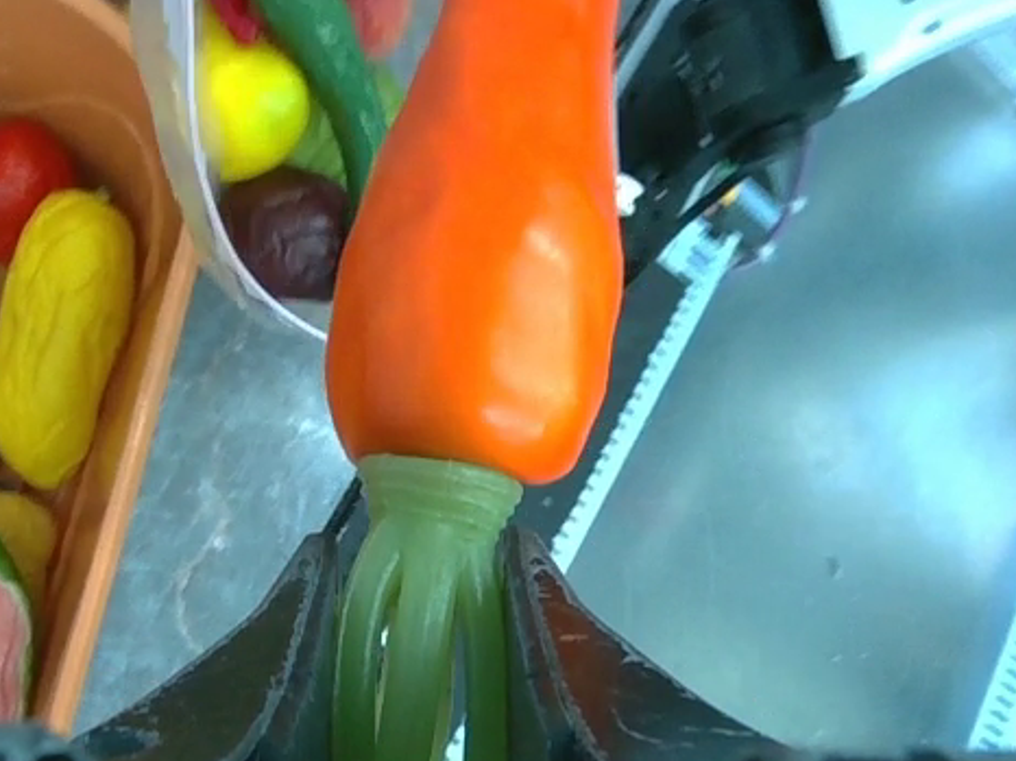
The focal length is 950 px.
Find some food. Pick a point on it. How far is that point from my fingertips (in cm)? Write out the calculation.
Where the fingertips would meet: at (423, 544), depth: about 14.9 cm
Food: at (64, 312), depth: about 37.0 cm
Forward = object depth - fingertip depth = 37.0 - 14.9 = 22.1 cm
Right of the fingertips: about -14.4 cm
Down from the fingertips: about -6.3 cm
Straight-line distance = sqrt(forward^2 + right^2 + down^2) = sqrt(22.1^2 + (-14.4)^2 + (-6.3)^2) = 27.1 cm
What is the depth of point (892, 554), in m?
0.636
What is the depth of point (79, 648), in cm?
29.6
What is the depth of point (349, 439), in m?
0.131
